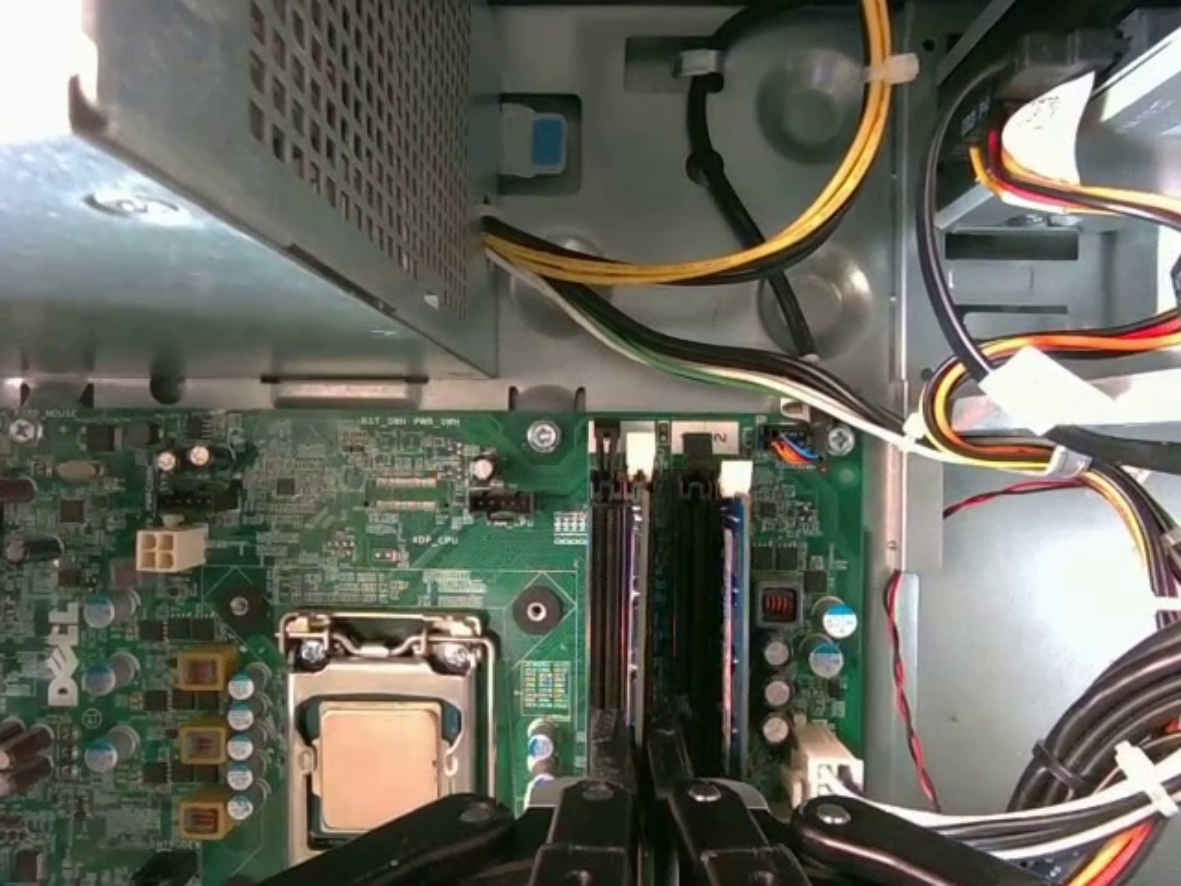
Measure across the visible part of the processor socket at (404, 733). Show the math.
Actual size ≈ 5.0 cm
Endpoints: (289, 738), (493, 730)
Size in pixels = √((493 − 289)² + (738 − 730)²) = 204 px
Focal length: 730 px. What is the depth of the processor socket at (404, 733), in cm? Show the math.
Distance = focal length × actual size ÷ size in pixels = 730 × 5.0 ÷ 204 = 17.9 cm
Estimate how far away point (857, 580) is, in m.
0.179
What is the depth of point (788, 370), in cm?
17.6
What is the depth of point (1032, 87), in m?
0.122
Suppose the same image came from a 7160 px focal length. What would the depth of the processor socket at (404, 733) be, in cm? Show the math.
Distance = focal length × actual size ÷ size in pixels = 7160 × 5.0 ÷ 204 = 175.5 cm
